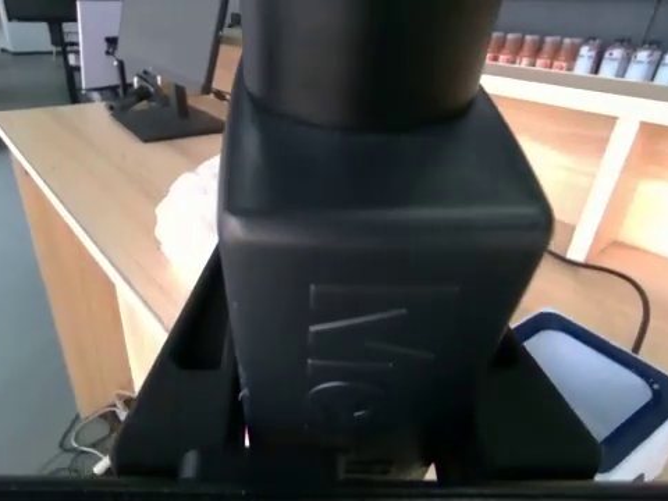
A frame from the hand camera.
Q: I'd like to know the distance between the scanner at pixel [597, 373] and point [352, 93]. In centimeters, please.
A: Around 26.4cm, point to point.
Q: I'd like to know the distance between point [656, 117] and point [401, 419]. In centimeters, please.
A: Around 45.9cm, point to point.
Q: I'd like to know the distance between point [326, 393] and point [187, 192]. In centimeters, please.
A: Around 37.3cm, point to point.
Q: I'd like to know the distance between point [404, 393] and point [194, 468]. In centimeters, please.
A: Around 3.2cm, point to point.
